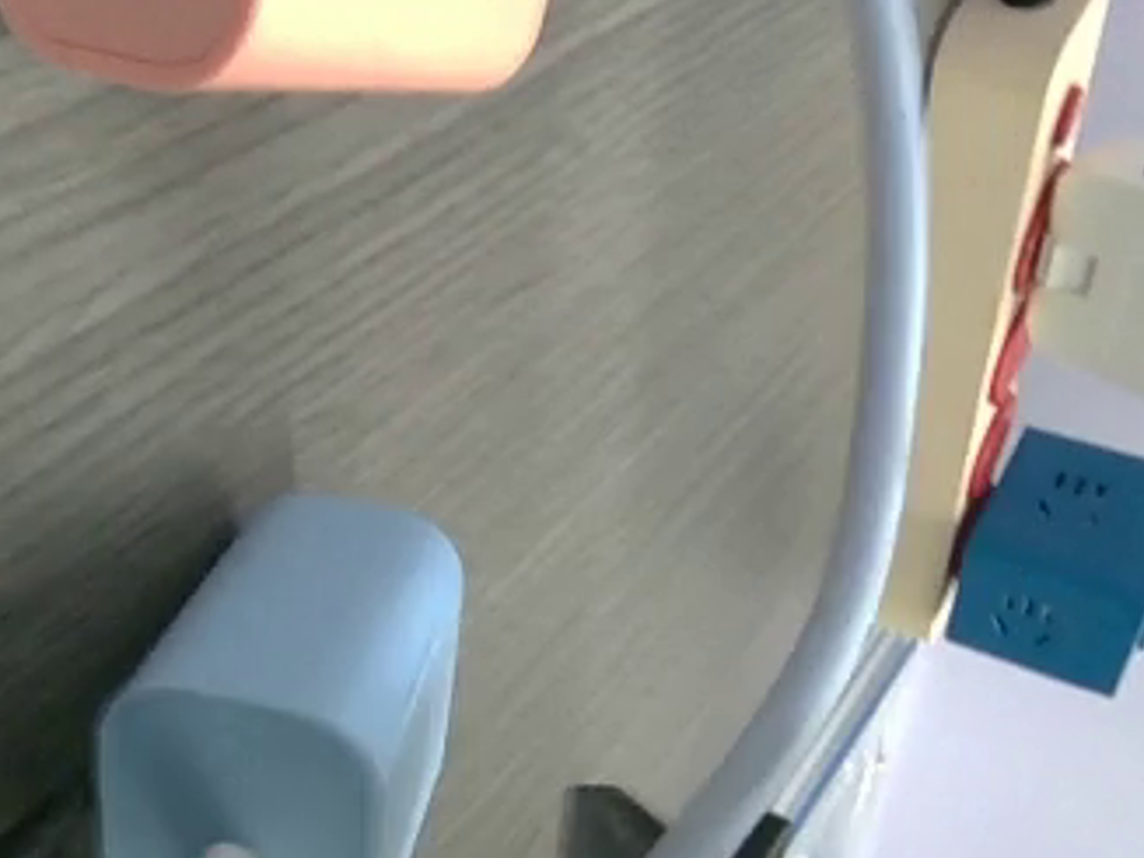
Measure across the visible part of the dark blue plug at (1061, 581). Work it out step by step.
Real size ≈ 7.5 cm
Opposite edges: (1032, 666), (1106, 451)
Size in pixels = √((1106 - 1032)² + (666 - 451)²) = 227 px
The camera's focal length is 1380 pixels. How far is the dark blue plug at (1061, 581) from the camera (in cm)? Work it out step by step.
Distance from the camera = focal length · real size / size in pixels = 1380 · 7.5 / 227 = 45.6 cm
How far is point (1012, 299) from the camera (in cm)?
37.7
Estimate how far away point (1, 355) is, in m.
0.12
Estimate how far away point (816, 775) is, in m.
0.56
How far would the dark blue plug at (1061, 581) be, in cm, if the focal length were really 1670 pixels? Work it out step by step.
Distance from the camera = focal length · real size / size in pixels = 1670 · 7.5 / 227 = 55.2 cm
